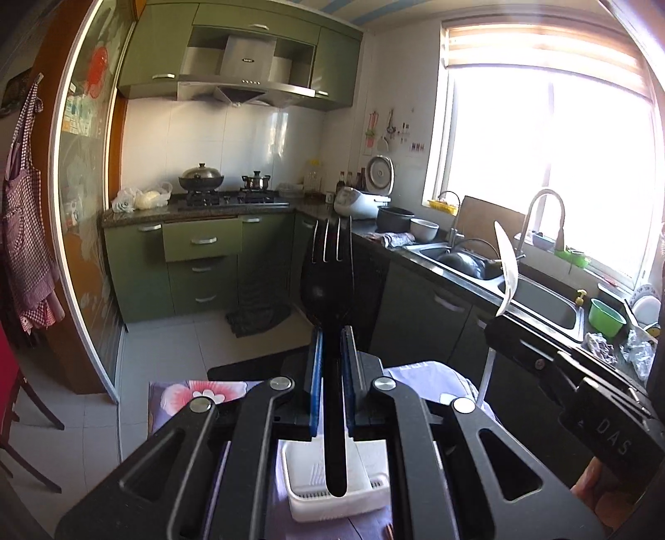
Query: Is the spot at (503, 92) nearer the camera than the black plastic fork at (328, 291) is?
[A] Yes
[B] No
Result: B
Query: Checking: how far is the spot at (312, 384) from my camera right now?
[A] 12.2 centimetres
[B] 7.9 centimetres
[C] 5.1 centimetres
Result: B
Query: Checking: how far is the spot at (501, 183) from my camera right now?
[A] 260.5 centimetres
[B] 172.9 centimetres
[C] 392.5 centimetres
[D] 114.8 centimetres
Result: D
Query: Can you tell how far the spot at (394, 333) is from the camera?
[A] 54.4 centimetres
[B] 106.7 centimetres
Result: B
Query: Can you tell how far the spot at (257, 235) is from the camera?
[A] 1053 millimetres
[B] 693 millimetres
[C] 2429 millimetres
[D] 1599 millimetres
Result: D
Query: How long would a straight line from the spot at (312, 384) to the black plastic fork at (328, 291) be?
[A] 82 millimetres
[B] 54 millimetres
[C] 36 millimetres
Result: B
